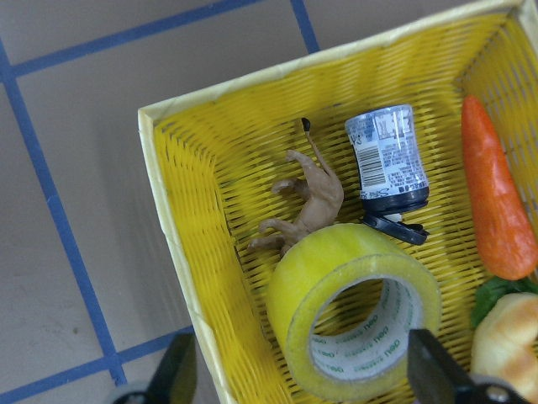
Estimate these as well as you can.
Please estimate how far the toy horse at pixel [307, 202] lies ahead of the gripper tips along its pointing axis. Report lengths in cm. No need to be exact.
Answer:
13 centimeters
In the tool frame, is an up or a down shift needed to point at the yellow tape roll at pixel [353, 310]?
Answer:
down
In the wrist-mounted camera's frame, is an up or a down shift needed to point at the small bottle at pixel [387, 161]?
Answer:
up
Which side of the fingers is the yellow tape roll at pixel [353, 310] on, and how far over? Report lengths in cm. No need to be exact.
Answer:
5 centimeters to the right
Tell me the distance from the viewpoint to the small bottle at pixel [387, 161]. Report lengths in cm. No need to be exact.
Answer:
27 centimeters
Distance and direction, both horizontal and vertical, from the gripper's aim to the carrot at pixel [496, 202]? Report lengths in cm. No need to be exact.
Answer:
15 centimeters to the right, 4 centimeters up
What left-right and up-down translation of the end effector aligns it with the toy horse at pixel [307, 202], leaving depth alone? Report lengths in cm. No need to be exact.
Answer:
1 centimeter to the right, 4 centimeters up
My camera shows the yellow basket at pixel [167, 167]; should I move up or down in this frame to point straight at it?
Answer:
up
